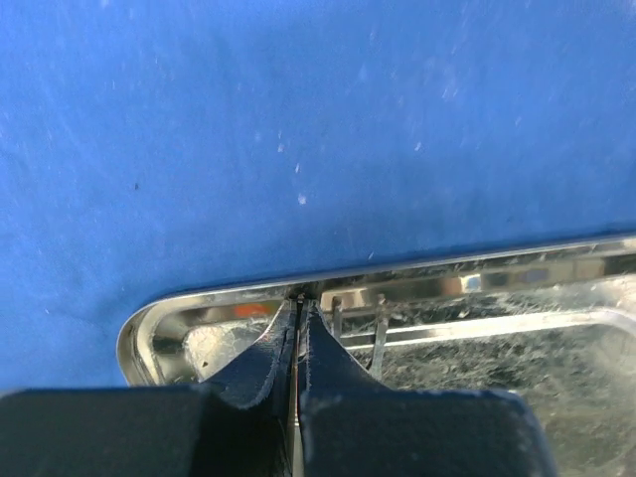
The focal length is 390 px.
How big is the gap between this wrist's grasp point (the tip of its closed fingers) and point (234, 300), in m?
0.026

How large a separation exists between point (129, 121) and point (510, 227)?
0.422 feet

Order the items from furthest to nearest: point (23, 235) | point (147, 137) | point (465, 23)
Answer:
point (23, 235) → point (147, 137) → point (465, 23)

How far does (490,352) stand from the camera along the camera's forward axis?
15.2 centimetres

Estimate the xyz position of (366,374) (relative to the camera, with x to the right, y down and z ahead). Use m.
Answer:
(0.009, 0.027, 0.079)

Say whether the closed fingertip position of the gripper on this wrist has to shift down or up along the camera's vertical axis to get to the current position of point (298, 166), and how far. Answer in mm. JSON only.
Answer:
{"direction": "up", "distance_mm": 49}

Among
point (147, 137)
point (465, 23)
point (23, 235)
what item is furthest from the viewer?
point (23, 235)

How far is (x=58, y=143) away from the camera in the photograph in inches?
5.10

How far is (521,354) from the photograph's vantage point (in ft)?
0.496

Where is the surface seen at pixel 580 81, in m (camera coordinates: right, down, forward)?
(0.072, -0.045, 0.107)

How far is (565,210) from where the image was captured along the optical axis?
123 millimetres

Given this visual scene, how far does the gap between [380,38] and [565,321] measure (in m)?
0.120

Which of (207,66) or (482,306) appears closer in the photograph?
(207,66)

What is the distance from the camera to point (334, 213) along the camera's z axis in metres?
0.130

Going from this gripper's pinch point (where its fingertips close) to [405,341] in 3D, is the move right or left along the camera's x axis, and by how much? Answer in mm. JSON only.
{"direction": "right", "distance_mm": 40}

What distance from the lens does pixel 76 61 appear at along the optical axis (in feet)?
0.386

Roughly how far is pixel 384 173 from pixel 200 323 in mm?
94

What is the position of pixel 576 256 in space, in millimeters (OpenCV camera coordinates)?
(85, 5, 130)

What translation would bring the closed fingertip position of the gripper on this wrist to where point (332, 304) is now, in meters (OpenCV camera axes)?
(0.011, 0.000, 0.000)

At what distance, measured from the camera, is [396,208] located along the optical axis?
0.127m

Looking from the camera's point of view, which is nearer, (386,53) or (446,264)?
(386,53)

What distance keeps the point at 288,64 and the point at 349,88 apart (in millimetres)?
19

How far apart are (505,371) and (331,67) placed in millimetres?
133

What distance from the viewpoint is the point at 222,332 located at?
0.516ft

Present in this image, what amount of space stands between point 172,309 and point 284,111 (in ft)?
0.289

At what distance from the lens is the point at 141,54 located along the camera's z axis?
0.115m
